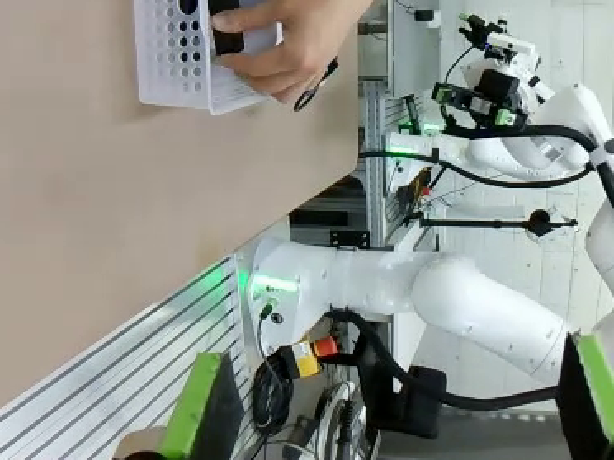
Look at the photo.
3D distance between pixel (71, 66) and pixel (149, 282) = 20 cm
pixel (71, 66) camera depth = 40 cm
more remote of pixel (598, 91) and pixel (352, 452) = pixel (598, 91)
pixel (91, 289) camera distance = 44 cm
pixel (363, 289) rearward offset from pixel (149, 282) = 49 cm
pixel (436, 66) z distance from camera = 257 cm
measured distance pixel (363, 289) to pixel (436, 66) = 184 cm
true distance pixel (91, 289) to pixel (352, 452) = 99 cm
